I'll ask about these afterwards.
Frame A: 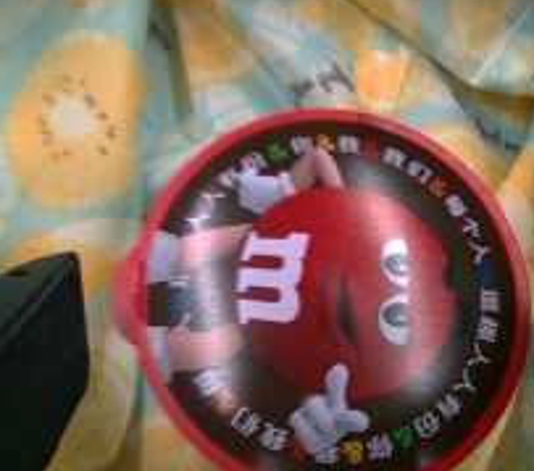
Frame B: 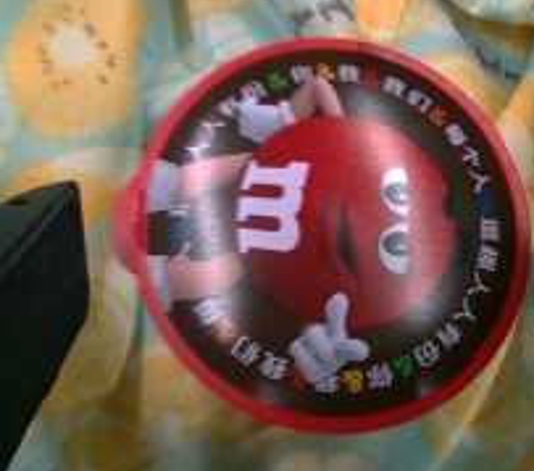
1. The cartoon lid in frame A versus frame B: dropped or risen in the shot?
dropped
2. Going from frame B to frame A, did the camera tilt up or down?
up
